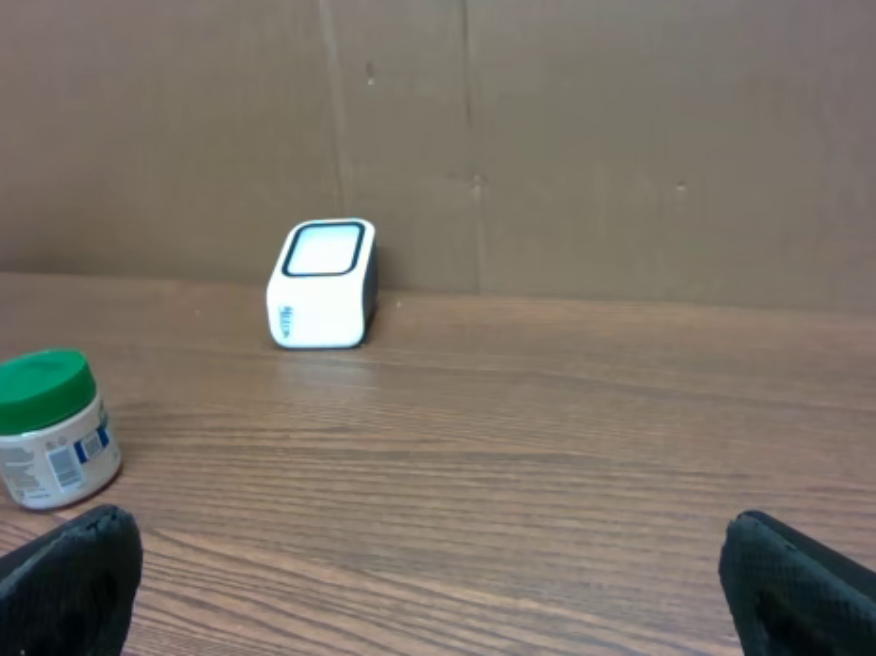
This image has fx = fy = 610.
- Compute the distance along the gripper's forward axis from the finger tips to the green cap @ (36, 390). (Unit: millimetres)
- 242 millimetres
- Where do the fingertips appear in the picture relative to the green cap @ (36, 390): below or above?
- below
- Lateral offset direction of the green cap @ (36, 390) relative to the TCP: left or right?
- left
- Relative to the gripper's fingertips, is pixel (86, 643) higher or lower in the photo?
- lower
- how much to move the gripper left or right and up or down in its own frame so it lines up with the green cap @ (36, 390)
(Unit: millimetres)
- 244 millimetres to the left / 123 millimetres down
